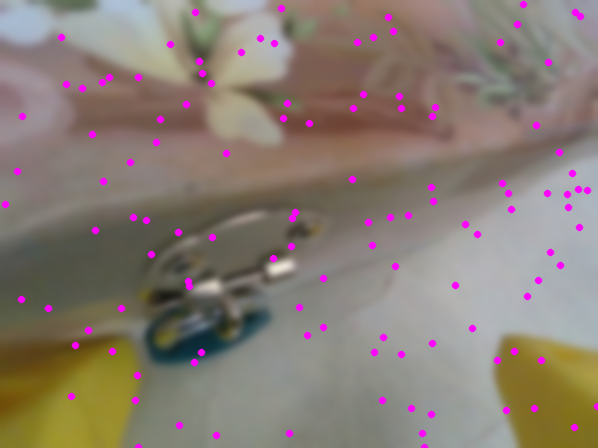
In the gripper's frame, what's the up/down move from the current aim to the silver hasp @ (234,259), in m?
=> up by 0.036
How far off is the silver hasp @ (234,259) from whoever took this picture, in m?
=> 0.065
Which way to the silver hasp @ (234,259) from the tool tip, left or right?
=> left
